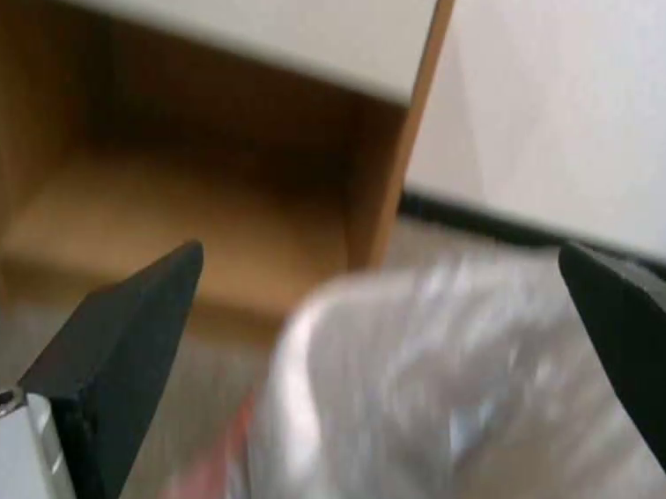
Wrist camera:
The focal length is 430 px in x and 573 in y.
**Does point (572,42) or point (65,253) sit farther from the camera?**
point (572,42)

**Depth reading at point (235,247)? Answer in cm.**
~51.7 cm

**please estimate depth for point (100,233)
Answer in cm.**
~47.5 cm

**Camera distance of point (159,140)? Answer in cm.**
~60.0 cm

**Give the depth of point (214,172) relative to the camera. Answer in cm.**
~58.9 cm

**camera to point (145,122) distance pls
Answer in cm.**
~60.9 cm

